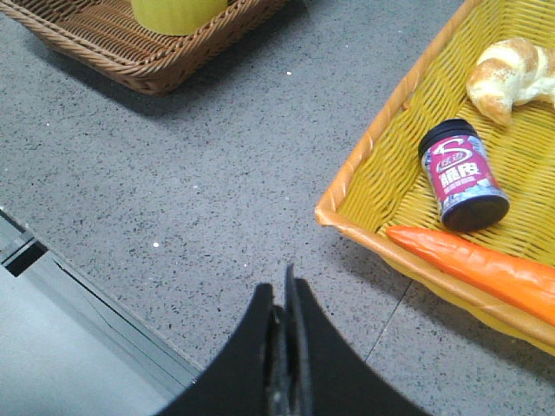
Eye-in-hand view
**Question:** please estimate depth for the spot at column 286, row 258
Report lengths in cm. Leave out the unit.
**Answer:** 33.1

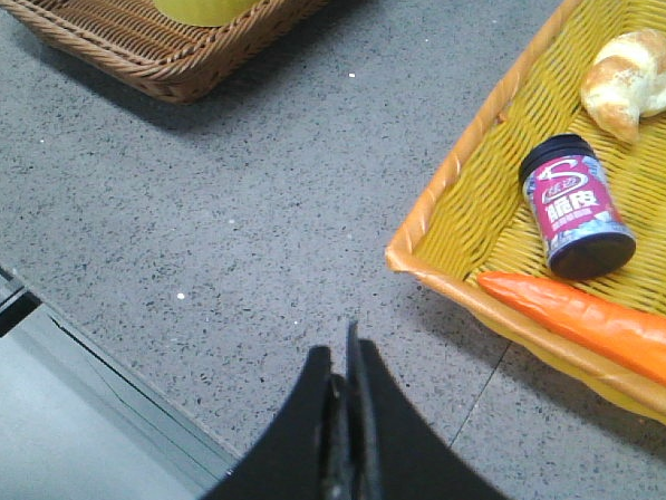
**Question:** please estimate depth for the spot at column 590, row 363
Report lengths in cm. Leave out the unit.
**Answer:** 24.3

